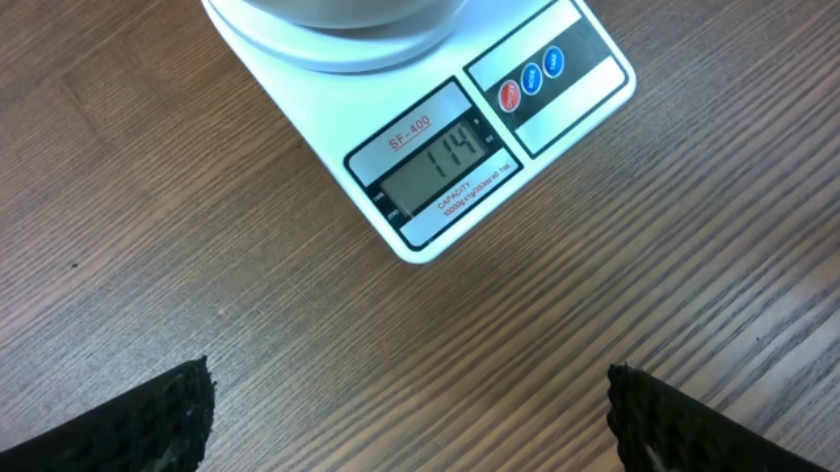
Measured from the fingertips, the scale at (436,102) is 6 in away.
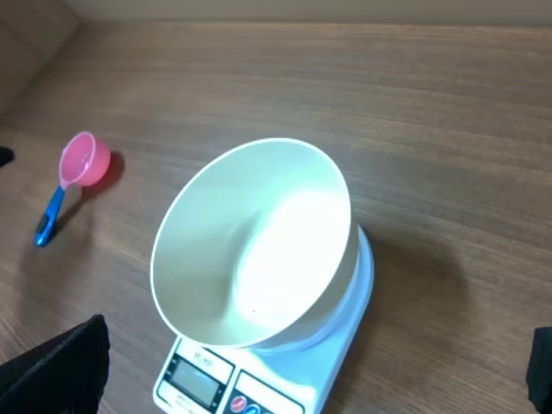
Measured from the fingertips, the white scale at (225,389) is 12 in away.
